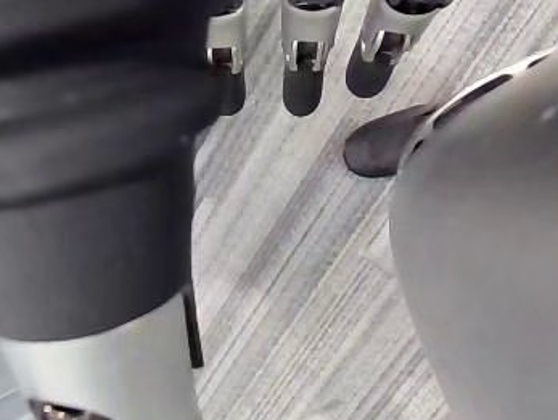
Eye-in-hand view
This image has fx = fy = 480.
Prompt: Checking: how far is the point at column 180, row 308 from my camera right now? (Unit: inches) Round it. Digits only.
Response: 3

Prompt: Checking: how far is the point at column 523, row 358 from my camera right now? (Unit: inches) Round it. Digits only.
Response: 3

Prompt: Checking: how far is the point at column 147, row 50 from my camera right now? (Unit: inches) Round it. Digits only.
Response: 2

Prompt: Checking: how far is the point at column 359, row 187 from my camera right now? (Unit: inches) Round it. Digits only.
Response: 24

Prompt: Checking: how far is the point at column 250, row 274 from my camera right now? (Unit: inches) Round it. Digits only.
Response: 25

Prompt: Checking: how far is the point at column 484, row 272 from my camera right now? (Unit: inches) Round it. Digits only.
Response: 3

